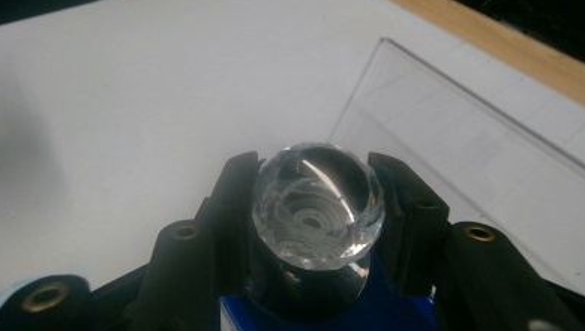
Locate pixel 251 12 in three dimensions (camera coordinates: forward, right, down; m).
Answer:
(0.335, -0.042, -0.157)

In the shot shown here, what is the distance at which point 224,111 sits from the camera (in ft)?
0.812

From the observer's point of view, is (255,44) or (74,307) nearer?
(74,307)

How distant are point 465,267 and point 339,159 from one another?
0.130ft

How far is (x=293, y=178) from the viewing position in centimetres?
8.8

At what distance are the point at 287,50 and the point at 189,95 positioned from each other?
10.0cm

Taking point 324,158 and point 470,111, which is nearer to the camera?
point 324,158

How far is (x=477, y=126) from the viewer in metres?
0.248

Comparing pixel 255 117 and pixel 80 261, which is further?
pixel 255 117

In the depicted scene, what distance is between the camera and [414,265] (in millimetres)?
81

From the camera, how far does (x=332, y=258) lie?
0.266ft

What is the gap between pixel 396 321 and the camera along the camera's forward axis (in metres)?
0.148

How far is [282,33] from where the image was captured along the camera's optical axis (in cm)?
31.5

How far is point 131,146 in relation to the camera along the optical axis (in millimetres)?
224

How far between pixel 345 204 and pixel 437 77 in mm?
243

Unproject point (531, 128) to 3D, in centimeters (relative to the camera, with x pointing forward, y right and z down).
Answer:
(24.9, 18.1, -2.8)

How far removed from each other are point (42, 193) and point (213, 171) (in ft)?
0.349

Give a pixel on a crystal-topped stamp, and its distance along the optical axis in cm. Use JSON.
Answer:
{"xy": [317, 205], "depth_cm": 8.5}
